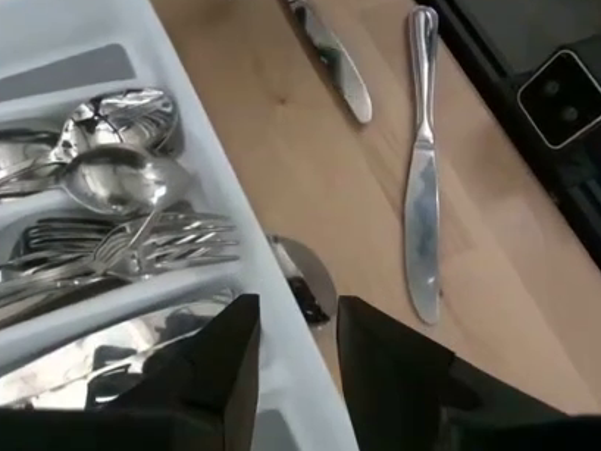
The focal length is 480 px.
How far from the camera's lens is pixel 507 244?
0.281 meters

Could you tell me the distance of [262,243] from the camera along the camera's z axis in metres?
0.205

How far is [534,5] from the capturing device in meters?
1.547

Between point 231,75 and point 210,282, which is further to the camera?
point 231,75

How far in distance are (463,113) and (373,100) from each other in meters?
0.057

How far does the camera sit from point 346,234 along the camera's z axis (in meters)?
0.267

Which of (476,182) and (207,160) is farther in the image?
(476,182)

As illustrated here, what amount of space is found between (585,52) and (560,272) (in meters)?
0.117

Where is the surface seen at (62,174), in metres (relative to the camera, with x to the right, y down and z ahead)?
(-0.119, -0.026, 0.225)

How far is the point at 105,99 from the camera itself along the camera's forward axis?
23.5 centimetres

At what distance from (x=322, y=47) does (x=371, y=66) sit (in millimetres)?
34

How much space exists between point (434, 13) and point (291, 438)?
28.4 centimetres

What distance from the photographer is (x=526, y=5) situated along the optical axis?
1544 millimetres

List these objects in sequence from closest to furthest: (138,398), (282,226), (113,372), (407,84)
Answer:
(138,398)
(113,372)
(282,226)
(407,84)

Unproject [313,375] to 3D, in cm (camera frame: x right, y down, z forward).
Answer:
(0.5, 6.2, 19.7)

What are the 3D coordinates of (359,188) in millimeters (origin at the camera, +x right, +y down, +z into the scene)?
(32, -21, 280)

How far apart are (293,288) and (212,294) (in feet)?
0.131

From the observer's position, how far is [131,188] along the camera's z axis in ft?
0.753

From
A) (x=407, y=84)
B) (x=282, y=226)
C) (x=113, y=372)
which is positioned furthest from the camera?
(x=407, y=84)

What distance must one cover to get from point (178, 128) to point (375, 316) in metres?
0.181

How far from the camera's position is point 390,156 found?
11.49 inches

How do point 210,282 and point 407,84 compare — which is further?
point 407,84

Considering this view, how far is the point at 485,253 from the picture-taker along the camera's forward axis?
27.7 centimetres
